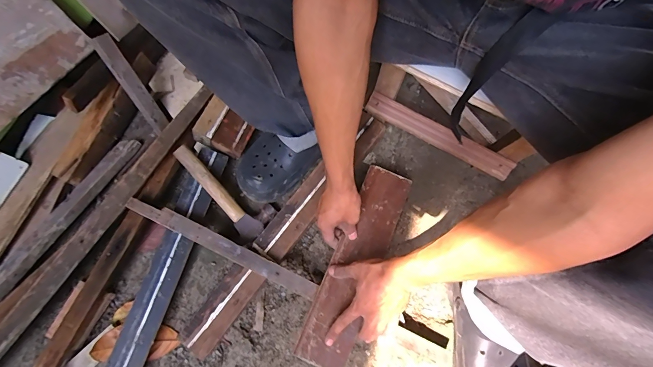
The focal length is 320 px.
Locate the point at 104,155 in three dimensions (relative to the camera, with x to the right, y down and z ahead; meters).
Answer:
(-0.439, -0.056, 0.638)

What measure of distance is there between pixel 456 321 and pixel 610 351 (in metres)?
0.250

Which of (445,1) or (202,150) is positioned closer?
(445,1)

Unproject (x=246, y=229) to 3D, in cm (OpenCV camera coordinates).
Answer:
(-15.0, 8.6, 60.9)

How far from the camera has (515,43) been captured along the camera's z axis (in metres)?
0.328

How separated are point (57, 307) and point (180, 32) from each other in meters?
0.545

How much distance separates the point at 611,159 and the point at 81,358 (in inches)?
28.97

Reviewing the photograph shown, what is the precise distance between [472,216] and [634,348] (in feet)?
0.615

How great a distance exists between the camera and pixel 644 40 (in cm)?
27.8

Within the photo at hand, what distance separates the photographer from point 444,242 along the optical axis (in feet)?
1.187

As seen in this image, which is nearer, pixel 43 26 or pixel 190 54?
pixel 190 54

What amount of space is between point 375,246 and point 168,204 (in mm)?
411

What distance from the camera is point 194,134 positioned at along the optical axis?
62.6cm

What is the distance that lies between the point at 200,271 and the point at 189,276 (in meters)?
0.022

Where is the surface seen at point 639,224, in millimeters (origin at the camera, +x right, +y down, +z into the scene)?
(209, 27, 219)

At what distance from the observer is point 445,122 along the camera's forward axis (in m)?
0.741

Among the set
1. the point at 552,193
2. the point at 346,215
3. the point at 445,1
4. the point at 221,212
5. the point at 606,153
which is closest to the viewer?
the point at 606,153

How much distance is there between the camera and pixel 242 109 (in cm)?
47.3

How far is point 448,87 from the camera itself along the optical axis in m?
0.518

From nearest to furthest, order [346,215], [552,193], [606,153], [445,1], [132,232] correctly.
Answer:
1. [606,153]
2. [552,193]
3. [445,1]
4. [346,215]
5. [132,232]

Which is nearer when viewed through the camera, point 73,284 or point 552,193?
point 552,193

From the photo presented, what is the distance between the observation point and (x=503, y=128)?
2.385 ft

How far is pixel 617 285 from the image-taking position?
0.938ft
